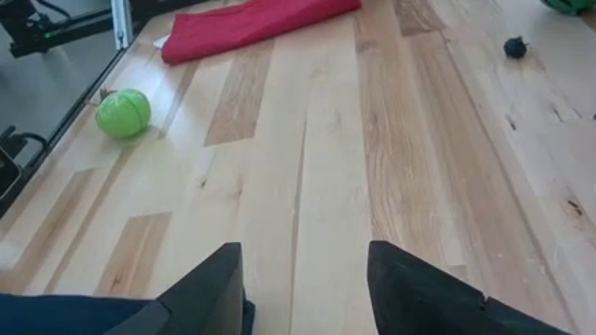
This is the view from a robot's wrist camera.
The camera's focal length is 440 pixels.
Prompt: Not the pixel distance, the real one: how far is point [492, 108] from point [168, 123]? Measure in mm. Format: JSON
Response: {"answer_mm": 275}

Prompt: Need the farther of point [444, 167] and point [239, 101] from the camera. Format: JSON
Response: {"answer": "point [239, 101]"}

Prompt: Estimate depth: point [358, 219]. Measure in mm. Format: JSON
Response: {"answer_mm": 264}

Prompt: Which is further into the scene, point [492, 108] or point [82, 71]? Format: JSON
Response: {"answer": "point [82, 71]"}

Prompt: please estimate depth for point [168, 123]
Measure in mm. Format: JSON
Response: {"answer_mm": 418}

